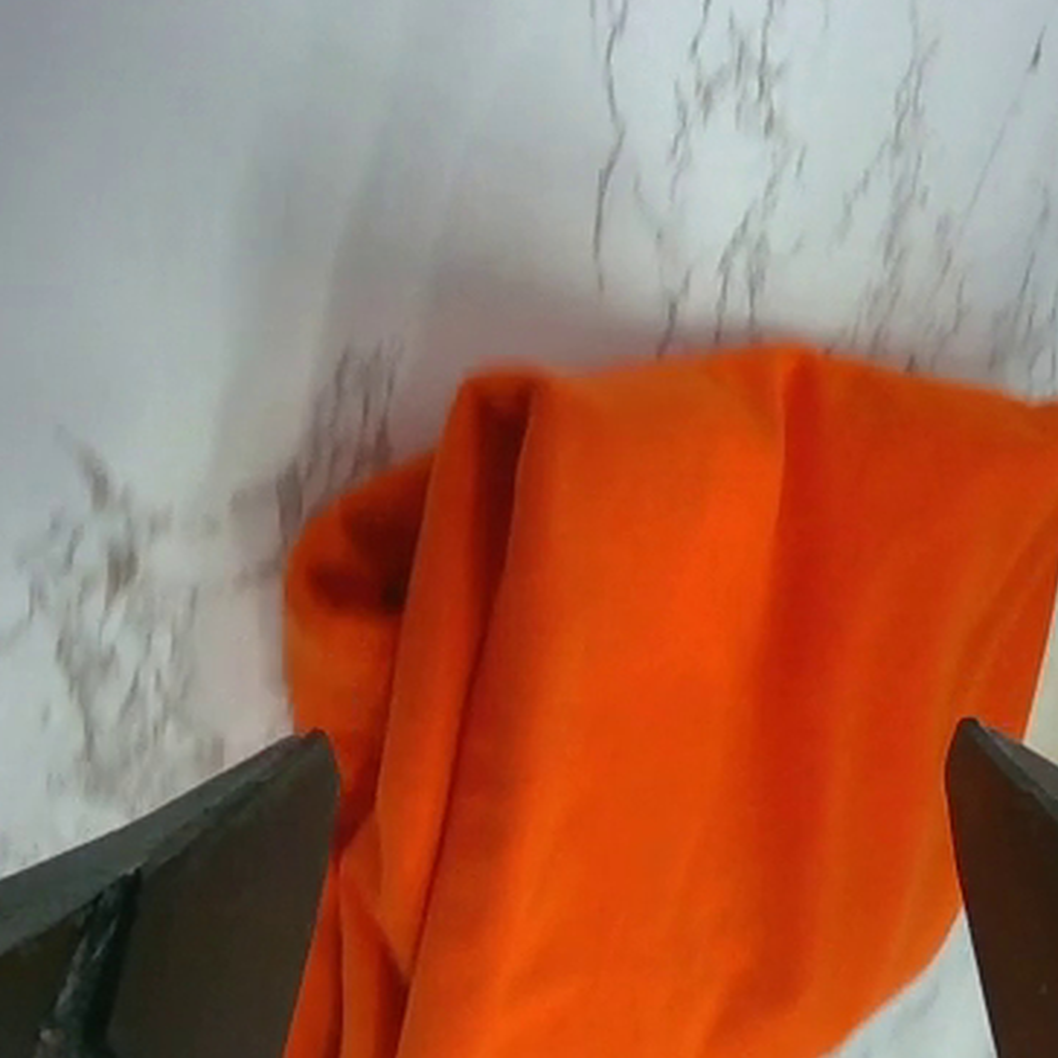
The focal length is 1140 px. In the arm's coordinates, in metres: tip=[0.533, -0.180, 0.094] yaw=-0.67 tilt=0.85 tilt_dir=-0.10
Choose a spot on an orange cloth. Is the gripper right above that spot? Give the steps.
Orange cloth: at (640, 655)
Going straight down, the gripper lands at: (440, 644)
Offset right in the image ~ 0.041 m
Offset up in the image ~ -0.016 m
Image right, in the arm's axes = (cos(yaw), sin(yaw)) = (cos(-0.67), sin(-0.67)) = (0.784, -0.621)
Image up, in the arm's axes = (-sin(yaw), cos(yaw)) = (0.621, 0.784)
Move = offset right * image right + offset up * image up = 0.041 * (0.784, -0.621) + (-0.016) * (0.621, 0.784) = (0.022, -0.038) m
New position = tip + move = (0.533, -0.180) + (0.022, -0.038) = (0.555, -0.218) m
Distance to move = sqrt(0.022**2 + (-0.038)**2) = 0.044 m
Lined up (within 0.02 m)? 0.044 >= 0.02, so no
